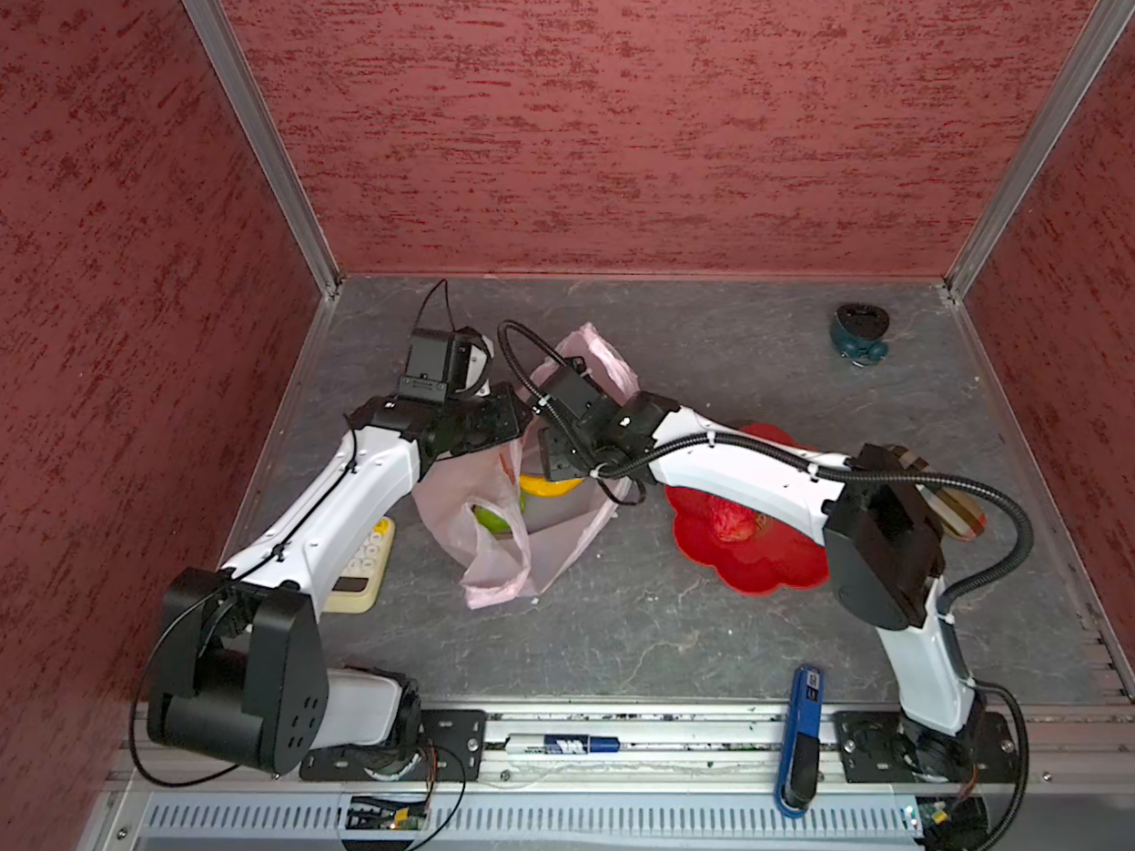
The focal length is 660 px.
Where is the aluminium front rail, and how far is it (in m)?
(1112, 750), 0.776 m
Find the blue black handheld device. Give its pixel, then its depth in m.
(804, 721), 0.755 m
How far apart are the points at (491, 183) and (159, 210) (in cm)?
47.0
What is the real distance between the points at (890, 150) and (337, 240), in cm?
97.0
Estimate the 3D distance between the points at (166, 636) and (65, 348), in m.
0.413
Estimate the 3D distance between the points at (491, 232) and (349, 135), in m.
0.276
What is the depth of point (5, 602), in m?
0.607
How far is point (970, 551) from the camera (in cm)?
90.9
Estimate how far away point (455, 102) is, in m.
0.988
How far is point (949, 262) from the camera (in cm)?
125.6
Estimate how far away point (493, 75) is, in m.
0.954
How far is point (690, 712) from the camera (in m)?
0.794
